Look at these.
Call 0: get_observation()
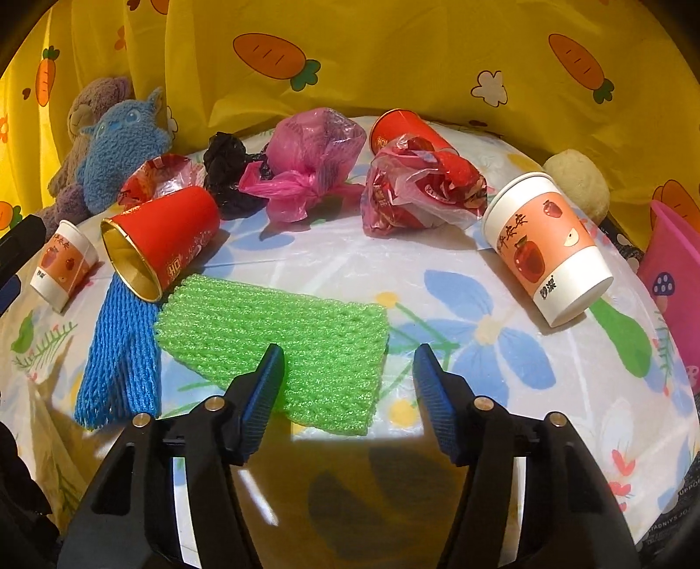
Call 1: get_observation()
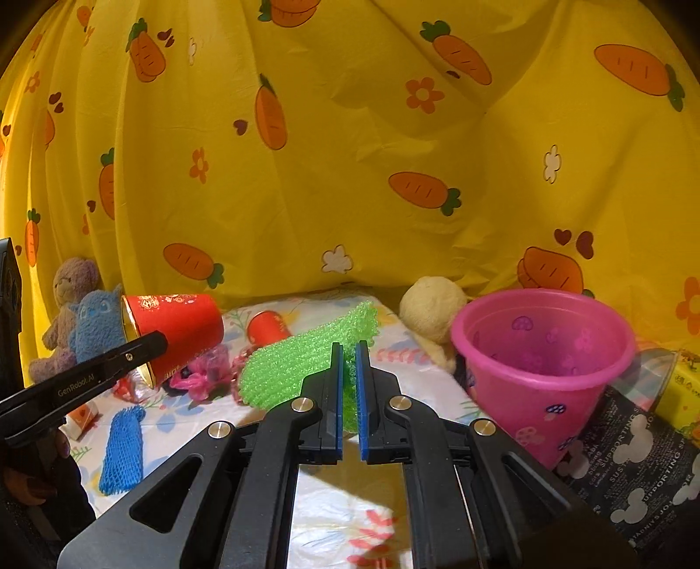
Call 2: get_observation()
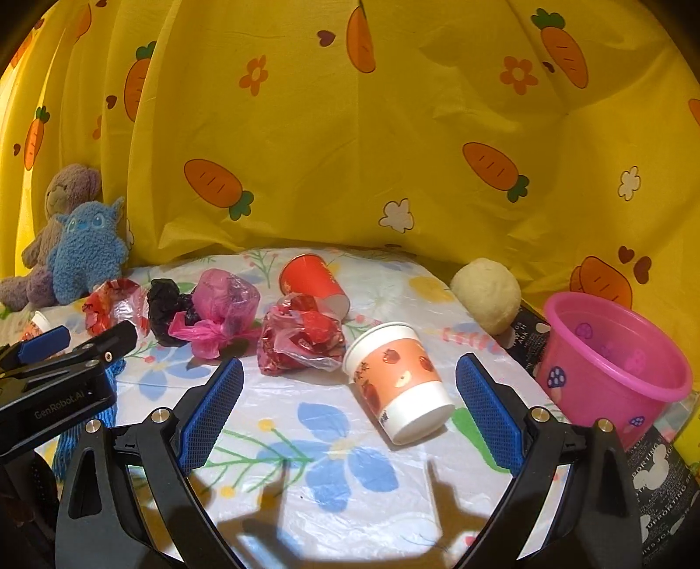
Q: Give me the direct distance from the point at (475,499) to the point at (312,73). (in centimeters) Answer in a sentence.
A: Measured point to point, the point at (475,499) and the point at (312,73) are 53.2 cm apart.
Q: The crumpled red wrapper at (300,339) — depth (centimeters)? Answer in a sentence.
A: The z-distance from the camera to the crumpled red wrapper at (300,339) is 22.9 cm.
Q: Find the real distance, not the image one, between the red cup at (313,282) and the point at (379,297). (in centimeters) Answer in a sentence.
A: Taking depth into account, the red cup at (313,282) and the point at (379,297) are 10.8 cm apart.
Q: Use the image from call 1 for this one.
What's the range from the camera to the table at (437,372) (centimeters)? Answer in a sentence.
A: The depth of the table at (437,372) is 33.2 cm.
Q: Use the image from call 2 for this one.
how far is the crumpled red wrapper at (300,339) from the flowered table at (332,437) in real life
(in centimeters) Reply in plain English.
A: Straight-line distance, the flowered table at (332,437) to the crumpled red wrapper at (300,339): 8.8 cm.
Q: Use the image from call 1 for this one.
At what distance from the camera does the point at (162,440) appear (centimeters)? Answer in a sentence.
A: The camera is separated from the point at (162,440) by 25.7 cm.
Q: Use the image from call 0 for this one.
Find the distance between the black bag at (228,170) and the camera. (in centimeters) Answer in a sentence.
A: Judging by eye, the black bag at (228,170) is 20.3 cm from the camera.
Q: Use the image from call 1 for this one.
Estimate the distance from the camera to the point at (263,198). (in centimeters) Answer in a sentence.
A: The distance between the lens and the point at (263,198) is 46.6 cm.
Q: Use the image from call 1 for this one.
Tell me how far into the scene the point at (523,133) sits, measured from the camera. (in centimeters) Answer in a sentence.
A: The point at (523,133) sits 39.0 cm from the camera.
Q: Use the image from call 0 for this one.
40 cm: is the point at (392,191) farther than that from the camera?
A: no
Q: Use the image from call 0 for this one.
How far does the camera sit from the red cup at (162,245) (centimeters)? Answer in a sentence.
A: Seen from the camera, the red cup at (162,245) lies at a depth of 14.4 cm.
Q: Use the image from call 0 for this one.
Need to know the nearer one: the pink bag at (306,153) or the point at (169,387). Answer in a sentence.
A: Of the pink bag at (306,153) and the point at (169,387), the camera is closer to the point at (169,387).
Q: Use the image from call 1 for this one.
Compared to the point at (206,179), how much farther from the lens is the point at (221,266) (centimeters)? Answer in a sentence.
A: The range offset of the point at (221,266) beyond the point at (206,179) is 9.2 cm.
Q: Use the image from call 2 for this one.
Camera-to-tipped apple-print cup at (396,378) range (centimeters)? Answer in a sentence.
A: The photo places the tipped apple-print cup at (396,378) at a depth of 18.1 cm.
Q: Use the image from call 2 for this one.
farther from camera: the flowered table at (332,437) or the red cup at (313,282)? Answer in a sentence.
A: Between the flowered table at (332,437) and the red cup at (313,282), the one lying at greater depth is the red cup.
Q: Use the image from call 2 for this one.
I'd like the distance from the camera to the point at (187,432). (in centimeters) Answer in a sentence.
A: Judging by eye, the point at (187,432) is 6.3 cm from the camera.
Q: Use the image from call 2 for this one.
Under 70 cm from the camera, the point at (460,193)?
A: yes
